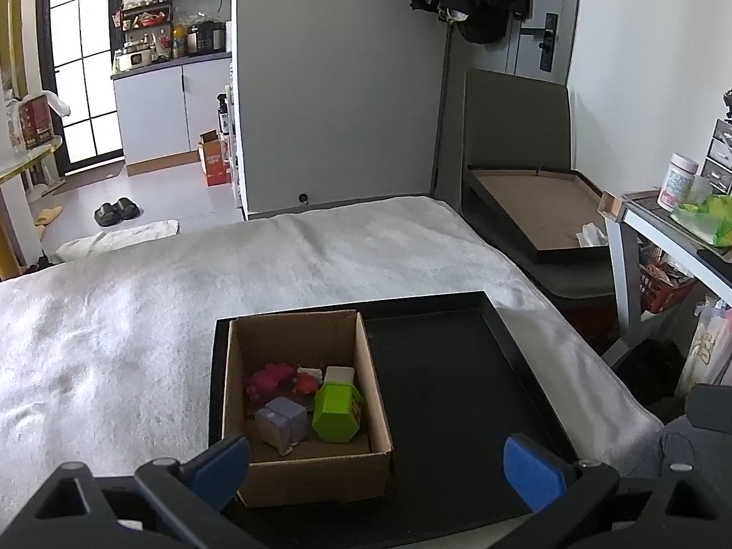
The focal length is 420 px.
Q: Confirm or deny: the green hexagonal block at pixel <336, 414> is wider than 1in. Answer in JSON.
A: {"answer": true}
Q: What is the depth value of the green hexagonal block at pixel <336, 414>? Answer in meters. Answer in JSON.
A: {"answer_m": 0.440}
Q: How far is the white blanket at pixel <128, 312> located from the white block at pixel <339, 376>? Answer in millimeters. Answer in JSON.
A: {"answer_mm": 429}
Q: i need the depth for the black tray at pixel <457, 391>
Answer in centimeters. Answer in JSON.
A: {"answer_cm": 55.0}
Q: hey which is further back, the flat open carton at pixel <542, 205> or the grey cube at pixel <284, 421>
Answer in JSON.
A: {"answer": "flat open carton"}
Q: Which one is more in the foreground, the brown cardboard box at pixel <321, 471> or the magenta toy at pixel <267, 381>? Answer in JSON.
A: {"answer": "brown cardboard box"}
